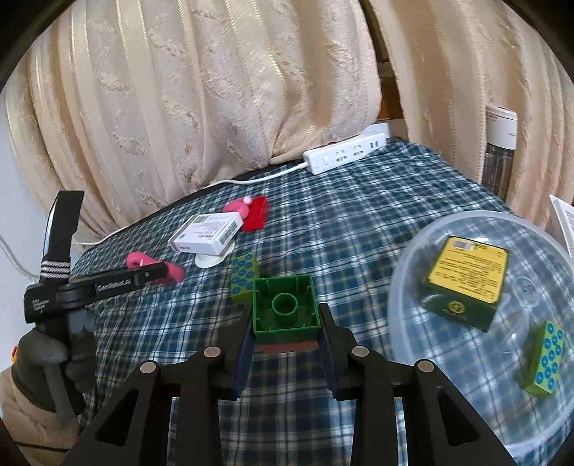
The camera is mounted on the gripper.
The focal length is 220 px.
Given the cream curtain at x=215, y=89 and the white power strip at x=346, y=152, return the one farther from the camera.
A: the cream curtain
B: the white power strip
B

What depth does the camera see the green-and-yellow carton at x=466, y=283 at?
A: 120 millimetres
B: 56 millimetres
A

Tell me the distance between the camera and the spot at x=135, y=172.
A: 75 millimetres
B: 467 millimetres
C: 138 millimetres
D: 254 millimetres
B

From the camera, how far is the spot at x=114, y=284?
A: 95 millimetres
B: 143 millimetres
B

Can you tell how far the red flat brick at x=257, y=213 is from the camera?
A: 73 millimetres
B: 310 millimetres
C: 151 millimetres
D: 36 millimetres
B

Estimate the distance between the camera and the spot at x=242, y=71.
A: 563 millimetres
B: 164 millimetres
C: 304 millimetres
C

